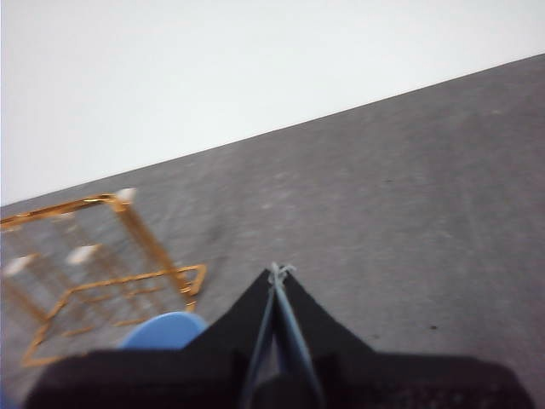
Q: Tell me whether the rack located at (x=111, y=202) is left or right of the end effector.
[A] right [B] left
A: [B]
Q: How far must the end effector move forward until its tips are level with the rack located at (x=111, y=202)?
[A] 0.371 metres [B] 0.587 metres [C] 0.235 metres
A: [C]
